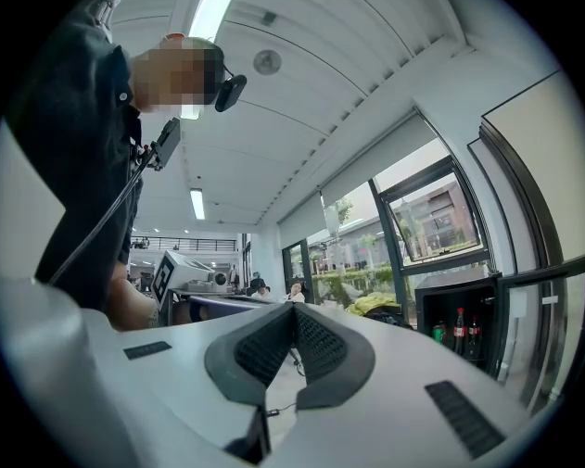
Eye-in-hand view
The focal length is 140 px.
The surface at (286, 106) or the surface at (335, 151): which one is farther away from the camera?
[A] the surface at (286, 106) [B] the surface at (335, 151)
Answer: B
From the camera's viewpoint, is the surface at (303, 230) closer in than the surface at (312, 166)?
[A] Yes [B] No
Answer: B
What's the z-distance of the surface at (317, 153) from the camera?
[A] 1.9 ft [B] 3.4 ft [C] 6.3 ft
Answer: C
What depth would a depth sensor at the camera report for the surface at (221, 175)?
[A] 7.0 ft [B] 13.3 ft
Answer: A
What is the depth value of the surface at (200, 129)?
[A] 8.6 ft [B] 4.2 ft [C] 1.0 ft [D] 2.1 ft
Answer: B
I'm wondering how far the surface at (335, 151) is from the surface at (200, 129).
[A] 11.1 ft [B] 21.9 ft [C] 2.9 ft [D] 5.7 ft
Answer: D
